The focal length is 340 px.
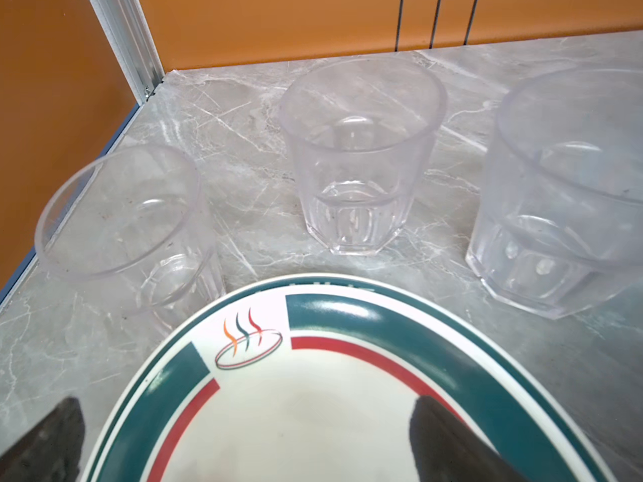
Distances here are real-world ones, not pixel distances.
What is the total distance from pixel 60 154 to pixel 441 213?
365 mm

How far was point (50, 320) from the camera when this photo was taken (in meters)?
0.208

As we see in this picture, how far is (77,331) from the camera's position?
202 millimetres

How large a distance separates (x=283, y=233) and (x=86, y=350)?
0.497 feet

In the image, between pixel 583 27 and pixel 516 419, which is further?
pixel 583 27

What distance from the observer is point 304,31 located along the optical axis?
1.359 feet

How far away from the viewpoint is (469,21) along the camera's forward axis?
0.409 meters

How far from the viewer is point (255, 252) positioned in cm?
23.8

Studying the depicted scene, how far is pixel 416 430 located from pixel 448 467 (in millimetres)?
15

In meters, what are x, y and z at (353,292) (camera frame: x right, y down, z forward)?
(0.013, 0.023, 0.173)

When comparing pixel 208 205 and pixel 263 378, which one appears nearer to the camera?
pixel 263 378

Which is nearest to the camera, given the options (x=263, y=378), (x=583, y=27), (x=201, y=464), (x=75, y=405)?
(x=75, y=405)

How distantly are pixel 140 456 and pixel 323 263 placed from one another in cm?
14.4

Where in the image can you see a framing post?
[113,7]

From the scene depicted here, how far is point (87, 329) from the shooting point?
0.667 ft

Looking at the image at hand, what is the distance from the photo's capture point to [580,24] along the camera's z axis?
1.341ft

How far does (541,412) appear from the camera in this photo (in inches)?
5.70

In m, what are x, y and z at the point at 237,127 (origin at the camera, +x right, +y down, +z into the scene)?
(-0.086, -0.108, 0.329)
